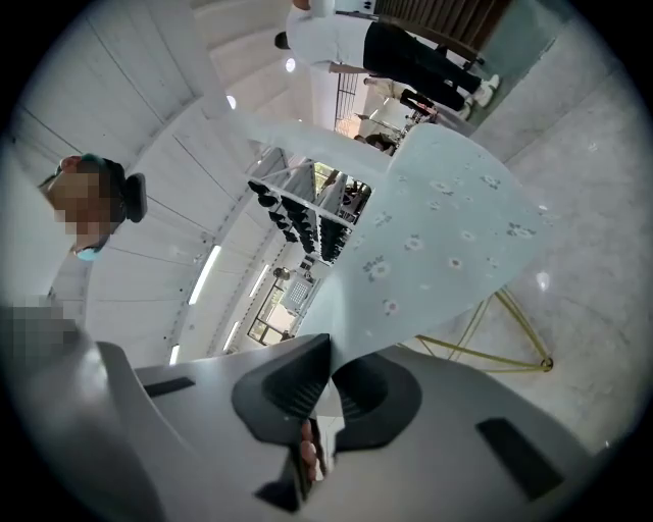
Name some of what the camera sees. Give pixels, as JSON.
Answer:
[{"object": "tablecloth", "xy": [438, 245]}]

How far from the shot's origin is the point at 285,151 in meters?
1.706

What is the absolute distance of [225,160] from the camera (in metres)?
1.969

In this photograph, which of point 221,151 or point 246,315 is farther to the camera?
point 246,315

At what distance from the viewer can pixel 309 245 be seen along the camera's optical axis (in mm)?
2827

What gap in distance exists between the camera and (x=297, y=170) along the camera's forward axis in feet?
4.741

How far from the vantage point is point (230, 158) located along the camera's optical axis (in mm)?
2018

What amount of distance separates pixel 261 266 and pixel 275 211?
3.084 m

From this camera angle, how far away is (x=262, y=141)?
1370 mm

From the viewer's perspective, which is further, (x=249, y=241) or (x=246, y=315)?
(x=246, y=315)

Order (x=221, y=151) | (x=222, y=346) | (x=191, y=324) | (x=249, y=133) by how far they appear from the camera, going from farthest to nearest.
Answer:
(x=222, y=346)
(x=191, y=324)
(x=221, y=151)
(x=249, y=133)

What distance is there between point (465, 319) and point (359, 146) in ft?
4.772

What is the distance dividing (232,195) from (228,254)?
145.4 cm

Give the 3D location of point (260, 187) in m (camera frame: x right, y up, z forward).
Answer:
(-0.681, 0.700, 1.370)

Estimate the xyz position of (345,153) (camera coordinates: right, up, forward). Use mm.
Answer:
(136, 911, 1189)

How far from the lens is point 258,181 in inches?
52.28

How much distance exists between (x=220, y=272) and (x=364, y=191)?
381.0cm

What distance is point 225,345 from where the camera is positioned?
4287 millimetres
